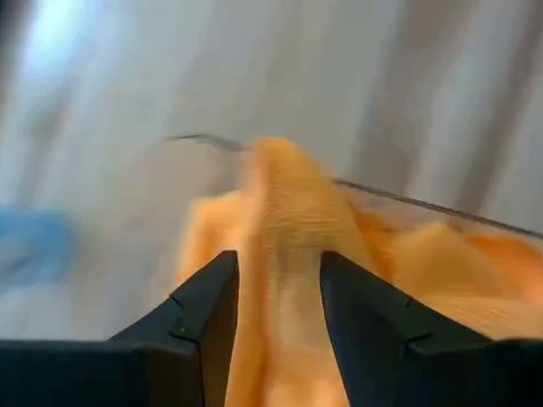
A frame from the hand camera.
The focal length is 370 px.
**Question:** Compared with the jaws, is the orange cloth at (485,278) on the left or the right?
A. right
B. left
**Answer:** A

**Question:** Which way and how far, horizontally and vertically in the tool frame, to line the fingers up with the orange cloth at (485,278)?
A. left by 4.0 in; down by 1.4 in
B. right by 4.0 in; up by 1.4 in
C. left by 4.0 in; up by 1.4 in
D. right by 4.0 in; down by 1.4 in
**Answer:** D

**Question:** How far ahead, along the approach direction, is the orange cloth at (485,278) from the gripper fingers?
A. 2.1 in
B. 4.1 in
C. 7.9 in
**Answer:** A

